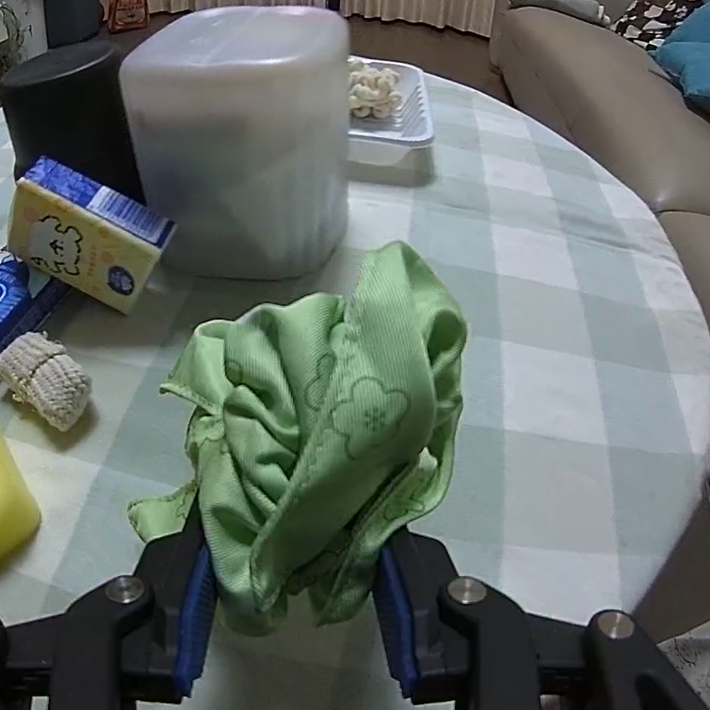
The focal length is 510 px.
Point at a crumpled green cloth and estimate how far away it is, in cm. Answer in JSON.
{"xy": [331, 421], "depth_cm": 8.7}
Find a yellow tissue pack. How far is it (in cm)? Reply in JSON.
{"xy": [83, 250], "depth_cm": 21.2}
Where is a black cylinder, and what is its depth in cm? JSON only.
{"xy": [67, 108], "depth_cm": 20.2}
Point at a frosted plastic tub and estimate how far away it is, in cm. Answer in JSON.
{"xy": [241, 141], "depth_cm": 19.0}
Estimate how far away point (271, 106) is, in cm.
17.8
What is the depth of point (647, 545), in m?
0.17
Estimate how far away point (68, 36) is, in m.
2.12
